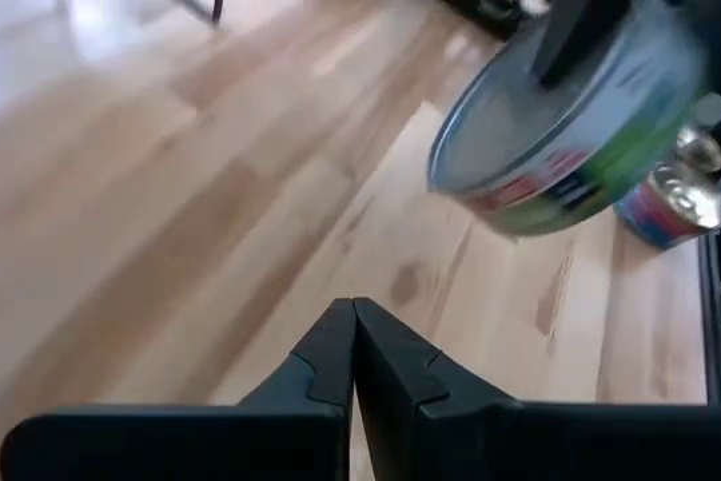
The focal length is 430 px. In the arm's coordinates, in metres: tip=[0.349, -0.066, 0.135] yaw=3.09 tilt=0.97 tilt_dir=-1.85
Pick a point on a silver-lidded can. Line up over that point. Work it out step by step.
Silver-lidded can: at (668, 211)
Spot straight below the gripper: (250, 427)
Error right in the picture ≈ 0.355 m
Error up in the picture ≈ 0.195 m
Picture right, in the arm's axes = (cos(yaw), sin(yaw)) = (cos(3.09), sin(3.09)) = (-0.999, 0.052)
Picture up, in the arm's axes = (-sin(yaw), cos(yaw)) = (-0.052, -0.999)
Move = error right × picture right + error up × picture up = 0.355 × (-0.999, 0.052) + 0.195 × (-0.052, -0.999) = (-0.365, -0.176) m
Goal = tip + move = (0.349, -0.066) + (-0.365, -0.176) = (-0.016, -0.242) m
Length of the move = √((-0.365)² + (-0.176)²) = 0.405 m
Already lined up (within 0.02 m)? 0.405 ≥ 0.02, so no
